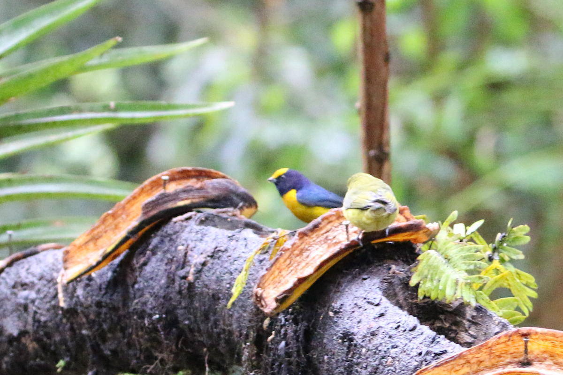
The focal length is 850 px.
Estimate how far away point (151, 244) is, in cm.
69.9
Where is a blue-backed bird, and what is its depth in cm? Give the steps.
Position in the image: (303, 195)
Edges: (272, 176), (341, 206)
Span in pixels = √((341 − 272)² + (206 − 176)²) = 75 px
Real span ≈ 8.5 cm
Depth = focal length × real span / span in pixels = 850 × 8.5 / 75 = 96.3 cm
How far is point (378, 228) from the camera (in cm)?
57.9
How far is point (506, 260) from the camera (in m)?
0.62
